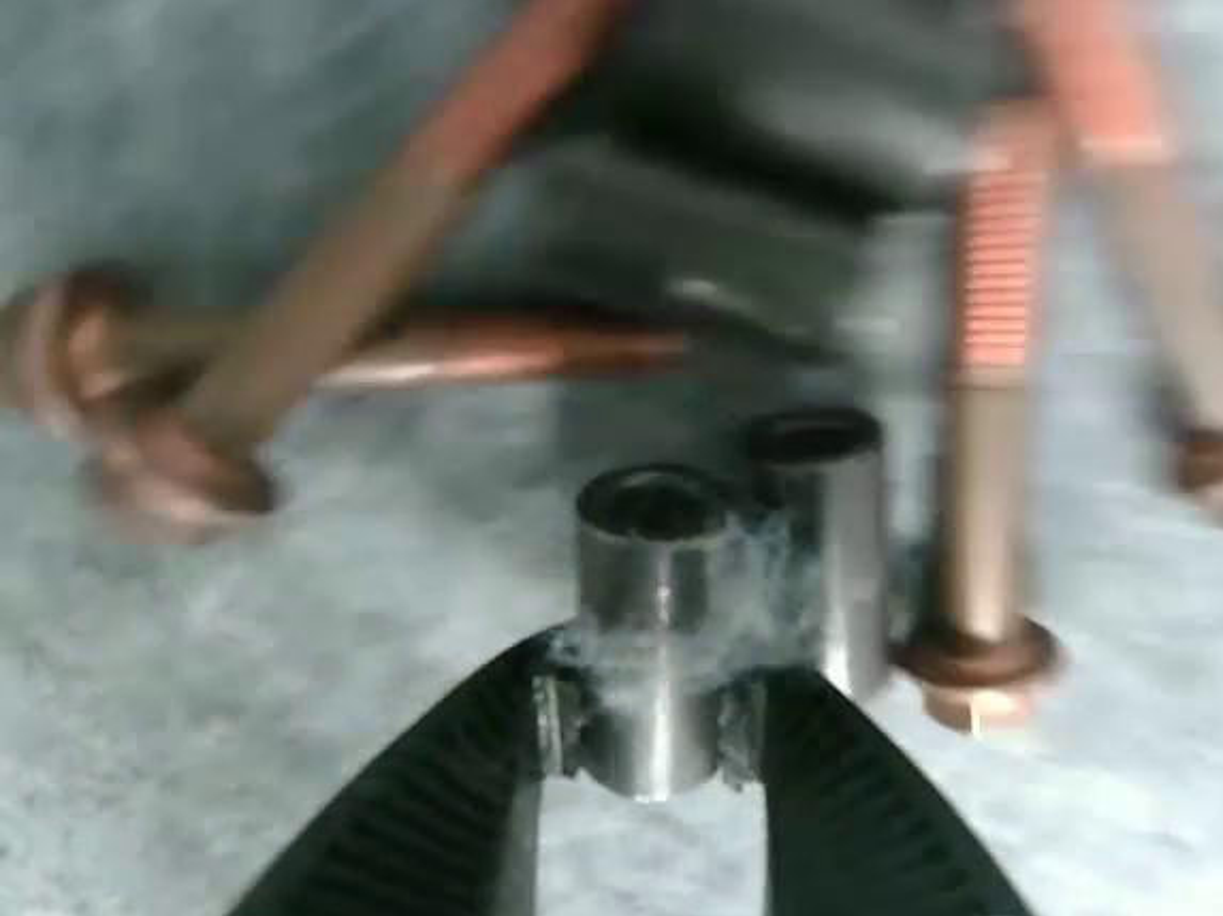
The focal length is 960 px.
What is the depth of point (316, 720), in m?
0.141
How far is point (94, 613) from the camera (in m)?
0.133
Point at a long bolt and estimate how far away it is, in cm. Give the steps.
Pixel: (178, 466)
Edges: (137, 512), (592, 59)
Size in the image = √((592 − 137)² + (512 − 59)²) = 642 px
Actual size ≈ 6.7 cm
Distance from the camera = focal length × actual size / size in the image = 960 × 6.7 / 642 = 10.0 cm
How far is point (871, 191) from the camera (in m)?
0.095
